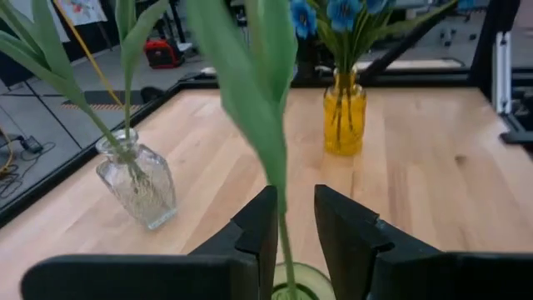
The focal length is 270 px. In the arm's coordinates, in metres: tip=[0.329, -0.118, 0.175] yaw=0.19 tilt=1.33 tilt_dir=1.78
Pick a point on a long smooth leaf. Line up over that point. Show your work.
Long smooth leaf: at (251, 108)
Spot straight below the gripper: below the image
Offset right in the image ≈ -0.014 m
Offset up in the image ≈ 0.020 m
Image right, in the arm's axes = (cos(yaw), sin(yaw)) = (cos(0.19), sin(0.19)) = (0.982, 0.189)
Image up, in the arm's axes = (-sin(yaw), cos(yaw)) = (-0.189, 0.982)
Move = offset right · image right + offset up · image up = -0.014 · (0.982, 0.189) + 0.020 · (-0.189, 0.982) = (-0.018, 0.017) m
New position = tip + move = (0.329, -0.118) + (-0.018, 0.017) = (0.311, -0.101) m
Length of the move = √((-0.018)² + 0.017²) = 0.025 m
Lined up before moving (within 0.02 m)? 0.025 ≥ 0.02, so no
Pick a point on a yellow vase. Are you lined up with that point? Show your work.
Yellow vase: at (345, 107)
Spot straight below the gripper: below the image
Offset right in the image ≈ 0.091 m
Offset up in the image ≈ 0.279 m
Image right, in the arm's axes = (cos(yaw), sin(yaw)) = (cos(0.19), sin(0.19)) = (0.982, 0.189)
Image up, in the arm's axes = (-sin(yaw), cos(yaw)) = (-0.189, 0.982)
Move = offset right · image right + offset up · image up = 0.091 · (0.982, 0.189) + 0.279 · (-0.189, 0.982) = (0.037, 0.291) m
New position = tip + move = (0.329, -0.118) + (0.037, 0.291) = (0.366, 0.173) m
Length of the move = √(0.037² + 0.291²) = 0.293 m
Lined up (within 0.02 m)? 0.293 ≥ 0.02, so no
